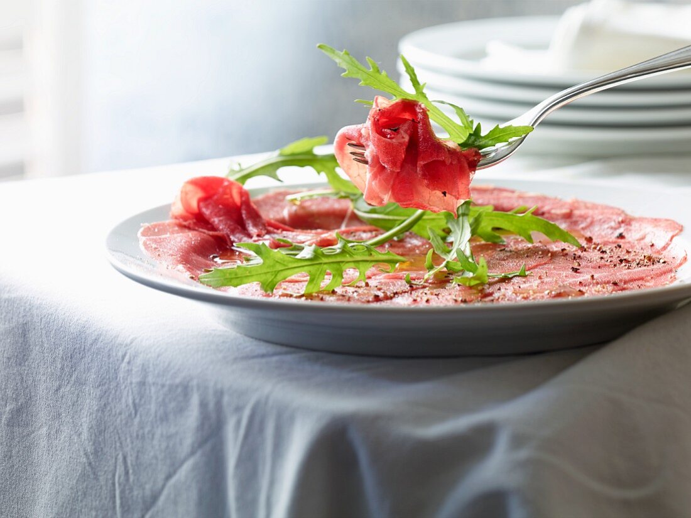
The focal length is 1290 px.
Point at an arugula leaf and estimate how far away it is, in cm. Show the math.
Location: (419, 95)
Edge pixels: (317, 46), (508, 140)
Size in the image = √((508 - 317)² + (140 - 46)²) = 213 px
Real size ≈ 8.0 cm
Depth = focal length · real size / size in the image = 1290 · 8.0 / 213 = 48.5 cm
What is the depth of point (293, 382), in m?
0.387
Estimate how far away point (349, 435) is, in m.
0.372
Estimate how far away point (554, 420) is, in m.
0.369
